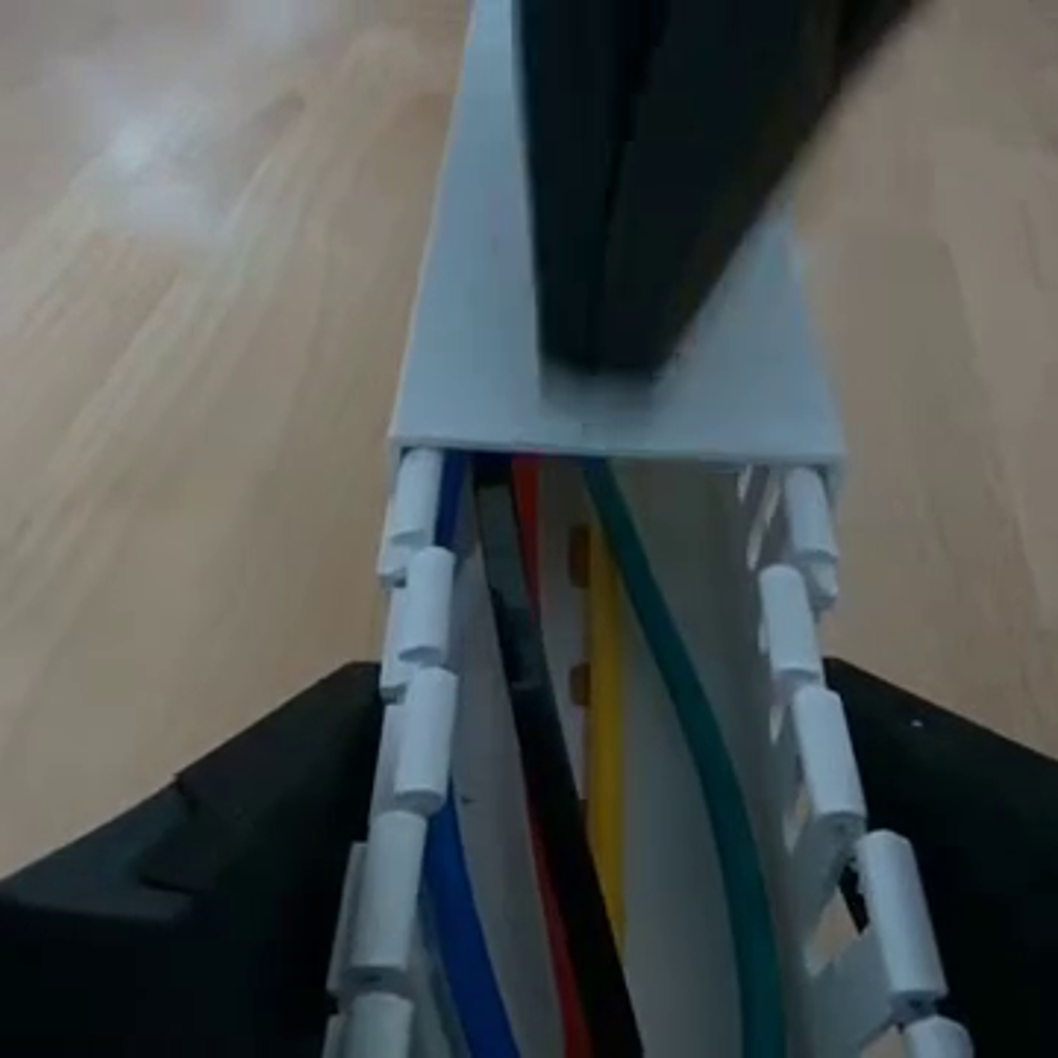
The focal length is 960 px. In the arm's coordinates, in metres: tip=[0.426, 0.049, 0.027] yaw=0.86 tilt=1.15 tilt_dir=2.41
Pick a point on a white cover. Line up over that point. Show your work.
White cover: pixel (618, 412)
Where the gripper would land: (591, 788)
Gap right in the picture: about -0.001 m
Gap up in the picture: about 0.014 m
Picture right, in the arm's axes = (cos(yaw), sin(yaw)) = (cos(0.86), sin(0.86)) = (0.652, 0.758)
Picture up, in the arm's axes = (-sin(yaw), cos(yaw)) = (-0.758, 0.652)
Move = gap right * picture right + gap up * picture up = -0.001 * (0.652, 0.758) + 0.014 * (-0.758, 0.652) = (-0.011, 0.008) m
Target = tip + move = (0.426, 0.049) + (-0.011, 0.008) = (0.415, 0.057) m
Length of the move = sqrt((-0.011)^2 + 0.008^2) = 0.014 m
Lined up already (within 0.02 m)? 0.014 < 0.02, so yes
